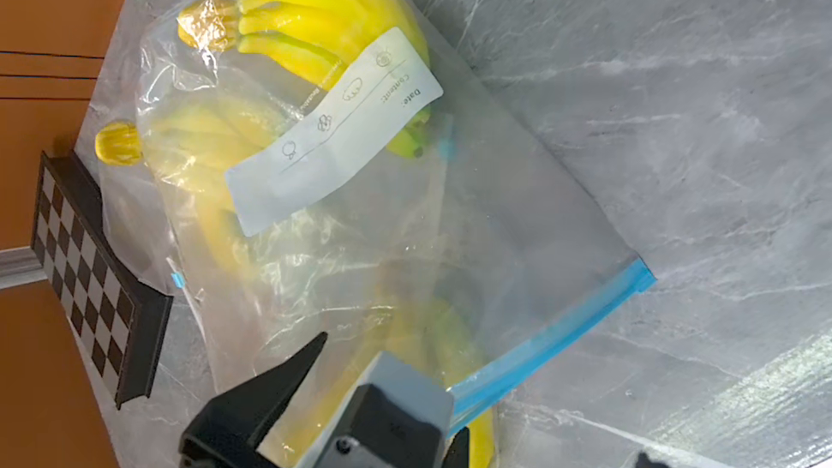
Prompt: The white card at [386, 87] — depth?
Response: 33.3 centimeters

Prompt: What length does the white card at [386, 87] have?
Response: 14.0 centimeters

